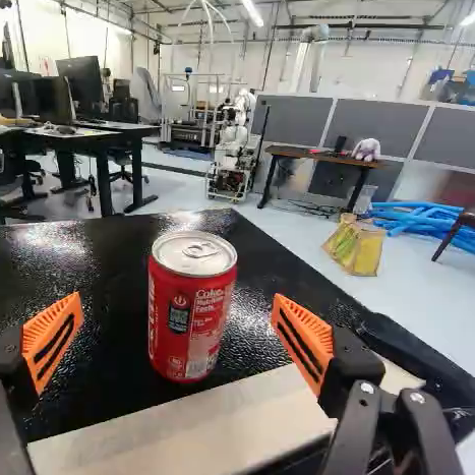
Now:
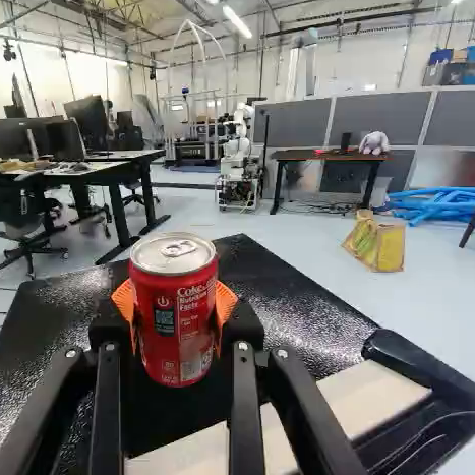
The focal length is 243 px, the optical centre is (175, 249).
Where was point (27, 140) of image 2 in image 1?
[12, 95]
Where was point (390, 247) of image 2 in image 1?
[367, 253]
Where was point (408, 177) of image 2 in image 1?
[393, 188]
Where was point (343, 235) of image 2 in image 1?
[324, 236]
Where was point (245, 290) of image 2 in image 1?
hidden
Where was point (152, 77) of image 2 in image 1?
[155, 52]
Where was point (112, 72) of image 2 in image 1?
[113, 39]
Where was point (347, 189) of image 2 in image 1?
[334, 193]
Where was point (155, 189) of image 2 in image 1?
[145, 169]
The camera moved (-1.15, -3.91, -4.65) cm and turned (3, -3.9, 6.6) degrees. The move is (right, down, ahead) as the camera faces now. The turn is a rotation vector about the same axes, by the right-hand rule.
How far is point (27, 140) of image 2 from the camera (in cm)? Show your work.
Match in image 1: (12, 95)
Lens distortion: small
With the camera's turn undone = (12, 95) rotated by (-3, 3.9, -6.6) degrees = (25, 136)
Parallax in y = 136 - 140 = -4 px, too small to triangulate
Depth by eye ≈ 241.5 cm
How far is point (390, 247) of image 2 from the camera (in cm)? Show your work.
Match in image 1: (367, 253)
Lens distortion: small
With the camera's turn undone = (367, 253) rotated by (-3, 3.9, -6.6) degrees = (395, 242)
Parallax in x = 395 - 390 = 5 px, too small to triangulate
Depth by eye ≈ 167.6 cm
